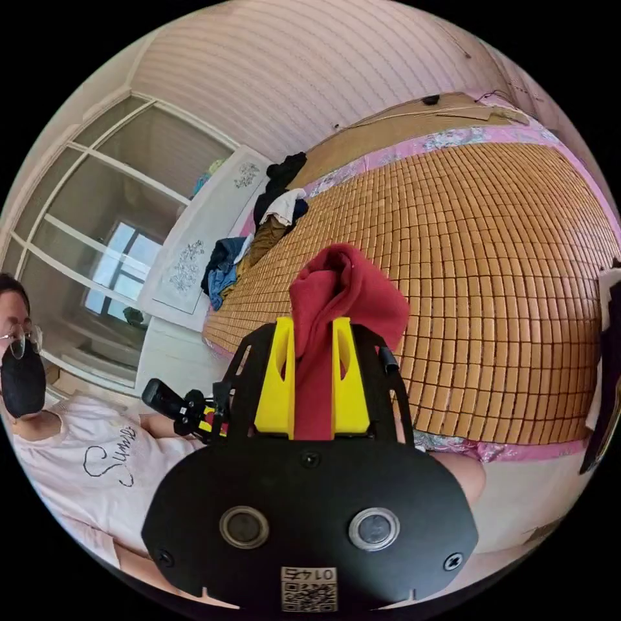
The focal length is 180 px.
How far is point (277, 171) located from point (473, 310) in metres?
1.77

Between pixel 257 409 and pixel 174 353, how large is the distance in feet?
5.12

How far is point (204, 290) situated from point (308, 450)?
1.27m

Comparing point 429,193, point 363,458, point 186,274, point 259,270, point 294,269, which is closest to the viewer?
point 363,458

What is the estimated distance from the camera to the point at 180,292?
111.2cm

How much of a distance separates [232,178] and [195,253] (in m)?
0.82

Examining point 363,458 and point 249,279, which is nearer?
point 363,458

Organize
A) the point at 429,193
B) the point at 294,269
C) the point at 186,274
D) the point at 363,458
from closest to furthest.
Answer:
the point at 363,458, the point at 429,193, the point at 294,269, the point at 186,274

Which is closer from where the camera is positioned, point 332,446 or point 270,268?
point 332,446

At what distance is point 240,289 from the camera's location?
935mm

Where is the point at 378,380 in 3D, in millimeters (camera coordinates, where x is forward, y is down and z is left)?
(74, 28, -29)

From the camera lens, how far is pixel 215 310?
42.41 inches

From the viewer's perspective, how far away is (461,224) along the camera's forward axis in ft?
0.95

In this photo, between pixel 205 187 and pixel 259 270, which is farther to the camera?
pixel 205 187

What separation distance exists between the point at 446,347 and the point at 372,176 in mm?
653

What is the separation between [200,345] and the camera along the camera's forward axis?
1303 mm

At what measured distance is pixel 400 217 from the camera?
1.343 feet

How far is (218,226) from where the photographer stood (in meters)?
1.26

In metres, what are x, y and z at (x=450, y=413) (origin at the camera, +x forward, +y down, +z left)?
(0.214, 0.155, -0.222)

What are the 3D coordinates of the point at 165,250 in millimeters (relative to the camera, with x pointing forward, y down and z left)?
(1021, -479, 1070)

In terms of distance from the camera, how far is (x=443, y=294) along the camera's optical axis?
28.7cm

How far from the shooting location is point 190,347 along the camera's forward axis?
1.25m

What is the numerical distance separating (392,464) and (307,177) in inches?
52.47
